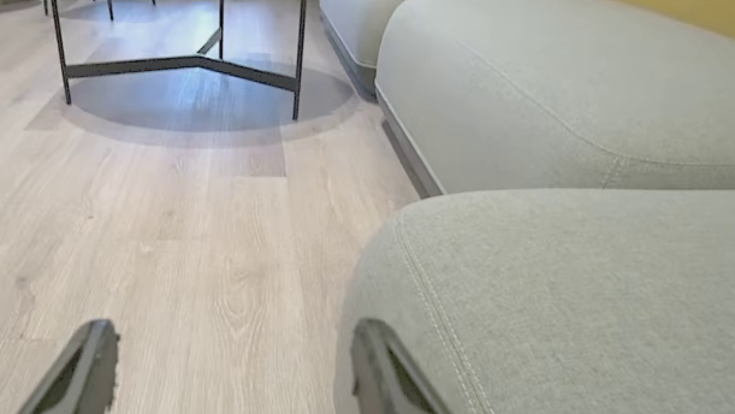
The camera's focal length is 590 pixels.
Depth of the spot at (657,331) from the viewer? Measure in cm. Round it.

approximately 42 cm

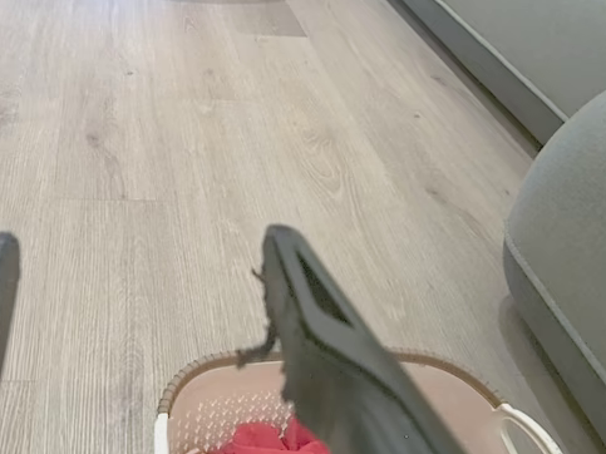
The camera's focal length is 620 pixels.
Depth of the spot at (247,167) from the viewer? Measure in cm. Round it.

approximately 100 cm

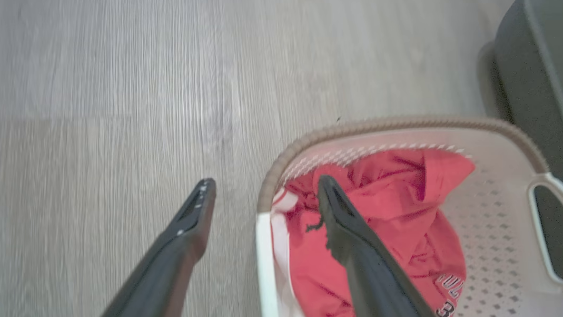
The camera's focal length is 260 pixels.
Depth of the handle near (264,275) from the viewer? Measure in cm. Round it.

approximately 16 cm

